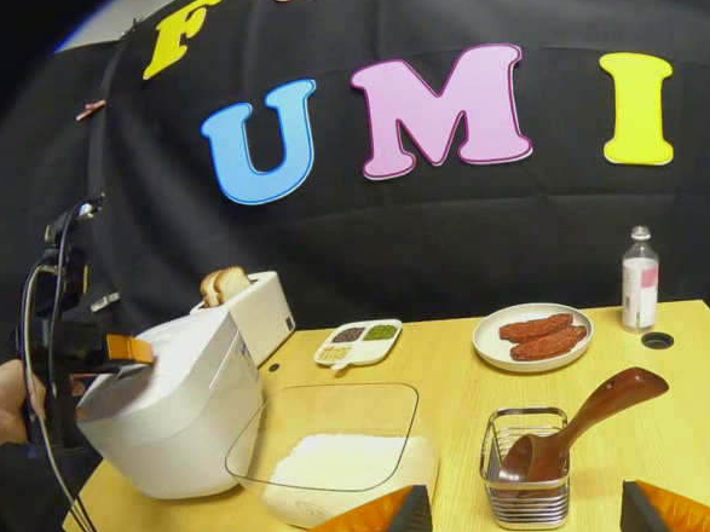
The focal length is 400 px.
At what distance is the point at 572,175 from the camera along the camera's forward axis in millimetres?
694

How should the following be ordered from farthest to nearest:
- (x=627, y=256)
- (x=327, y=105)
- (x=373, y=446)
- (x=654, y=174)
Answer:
(x=327, y=105)
(x=654, y=174)
(x=627, y=256)
(x=373, y=446)

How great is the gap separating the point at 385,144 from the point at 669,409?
76.2 centimetres

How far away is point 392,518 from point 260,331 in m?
0.751

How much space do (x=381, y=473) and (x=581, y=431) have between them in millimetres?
246

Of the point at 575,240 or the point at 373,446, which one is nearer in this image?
the point at 373,446

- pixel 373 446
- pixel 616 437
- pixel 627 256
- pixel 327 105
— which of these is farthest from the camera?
pixel 327 105

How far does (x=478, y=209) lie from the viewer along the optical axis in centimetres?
78.3

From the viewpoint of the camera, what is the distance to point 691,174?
592mm

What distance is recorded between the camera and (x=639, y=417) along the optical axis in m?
0.320

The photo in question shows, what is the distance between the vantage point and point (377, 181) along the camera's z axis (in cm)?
84.1

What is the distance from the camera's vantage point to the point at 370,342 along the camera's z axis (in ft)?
2.383

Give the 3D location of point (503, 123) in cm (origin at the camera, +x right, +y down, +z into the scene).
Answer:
(27.3, -34.2, 71.7)

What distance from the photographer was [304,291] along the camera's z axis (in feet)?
3.239

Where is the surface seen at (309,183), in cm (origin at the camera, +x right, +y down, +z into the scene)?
(-11.9, -21.5, 89.5)

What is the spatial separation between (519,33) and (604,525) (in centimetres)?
95.0

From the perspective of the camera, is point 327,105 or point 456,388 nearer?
point 456,388

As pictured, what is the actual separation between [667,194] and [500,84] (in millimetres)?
454

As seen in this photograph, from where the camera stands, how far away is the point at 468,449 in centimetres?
38.8

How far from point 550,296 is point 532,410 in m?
0.554

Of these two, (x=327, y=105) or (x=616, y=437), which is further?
(x=327, y=105)

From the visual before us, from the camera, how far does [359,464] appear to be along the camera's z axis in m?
0.408

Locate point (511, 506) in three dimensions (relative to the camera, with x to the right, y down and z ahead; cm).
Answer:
(10.9, 22.3, 24.3)
